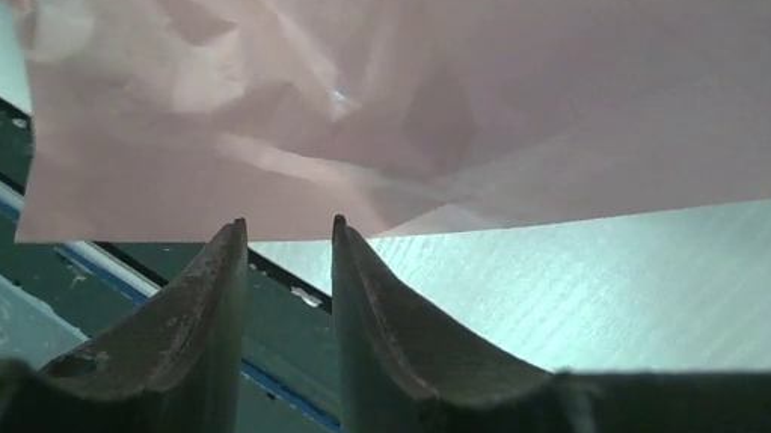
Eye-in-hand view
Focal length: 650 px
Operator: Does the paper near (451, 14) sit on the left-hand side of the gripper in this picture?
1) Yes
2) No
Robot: 2)
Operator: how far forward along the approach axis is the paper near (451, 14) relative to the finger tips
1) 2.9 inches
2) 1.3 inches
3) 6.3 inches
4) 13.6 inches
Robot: 2)
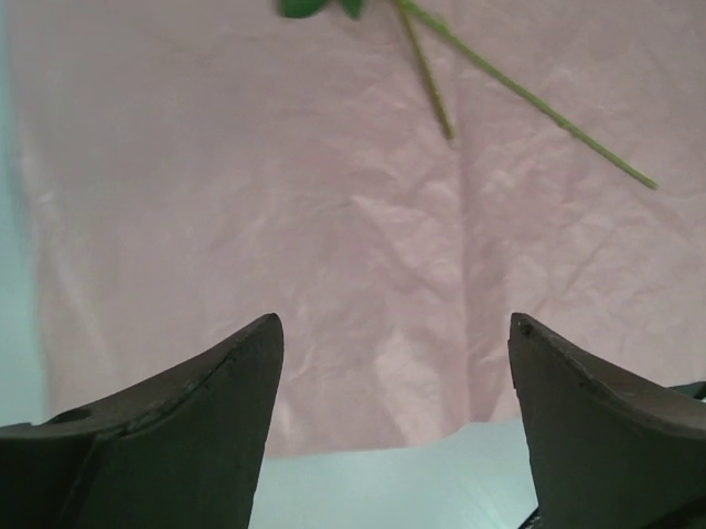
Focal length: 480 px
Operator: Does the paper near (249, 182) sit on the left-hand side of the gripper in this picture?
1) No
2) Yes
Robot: 2)
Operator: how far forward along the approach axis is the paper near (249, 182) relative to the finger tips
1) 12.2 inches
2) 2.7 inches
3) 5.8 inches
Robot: 3)
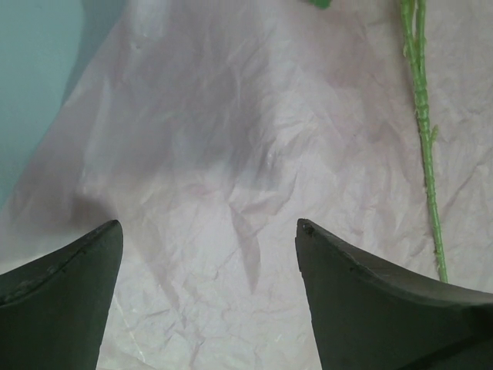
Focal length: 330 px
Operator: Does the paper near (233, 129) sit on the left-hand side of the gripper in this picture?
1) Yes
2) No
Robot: 2)
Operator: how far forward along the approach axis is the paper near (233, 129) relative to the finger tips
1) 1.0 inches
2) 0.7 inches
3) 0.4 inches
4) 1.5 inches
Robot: 4)
